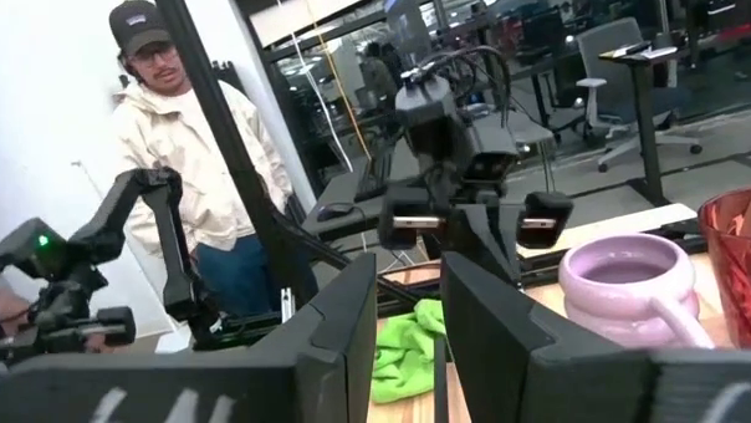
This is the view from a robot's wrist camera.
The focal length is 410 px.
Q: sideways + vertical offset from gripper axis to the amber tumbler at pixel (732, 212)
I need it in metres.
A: 0.267m right and 0.063m down.
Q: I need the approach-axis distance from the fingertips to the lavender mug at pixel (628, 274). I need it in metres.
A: Roughly 0.182m.
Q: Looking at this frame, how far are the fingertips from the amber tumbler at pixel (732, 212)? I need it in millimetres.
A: About 334mm.
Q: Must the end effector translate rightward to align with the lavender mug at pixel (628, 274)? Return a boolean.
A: True
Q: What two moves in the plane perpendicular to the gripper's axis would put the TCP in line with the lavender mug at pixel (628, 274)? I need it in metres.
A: 0.191m right and 0.112m down.
